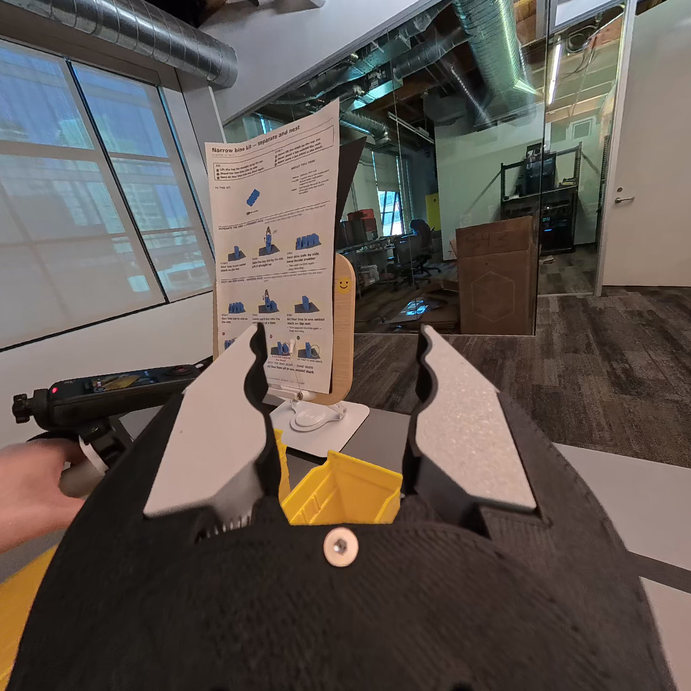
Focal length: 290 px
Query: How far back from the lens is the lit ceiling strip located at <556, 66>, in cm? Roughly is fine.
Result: 337
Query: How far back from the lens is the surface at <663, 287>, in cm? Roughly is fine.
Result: 297
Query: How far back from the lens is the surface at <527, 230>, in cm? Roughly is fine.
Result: 217
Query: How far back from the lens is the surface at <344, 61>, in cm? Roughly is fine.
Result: 287
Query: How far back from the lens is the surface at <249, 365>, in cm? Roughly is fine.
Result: 10
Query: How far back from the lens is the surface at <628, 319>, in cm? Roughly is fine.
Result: 243
